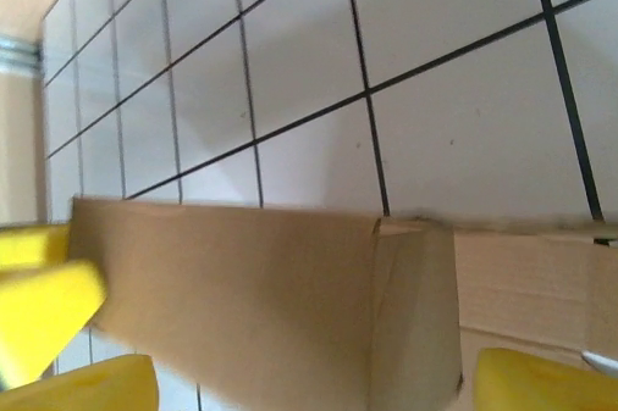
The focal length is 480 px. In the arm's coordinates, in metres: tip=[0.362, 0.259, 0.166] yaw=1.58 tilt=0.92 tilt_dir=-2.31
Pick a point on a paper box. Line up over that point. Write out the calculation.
Paper box: pixel (279, 292)
Going straight down, the gripper lands at: (320, 375)
Offset right in the image: about -0.011 m
Offset up in the image: about 0.016 m
Image right, in the arm's axes = (cos(yaw), sin(yaw)) = (cos(1.58), sin(1.58)) = (-0.009, 1.000)
Image up, in the arm's axes = (-sin(yaw), cos(yaw)) = (-1.000, -0.009)
Move = offset right * image right + offset up * image up = -0.011 * (-0.009, 1.000) + 0.016 * (-1.000, -0.009) = (-0.016, -0.011) m
Goal = tip + move = (0.362, 0.259) + (-0.016, -0.011) = (0.346, 0.248) m
Distance to move = sqrt((-0.016)^2 + (-0.011)^2) = 0.019 m
Lined up before the move (within 0.02 m)? 0.019 < 0.02, so yes
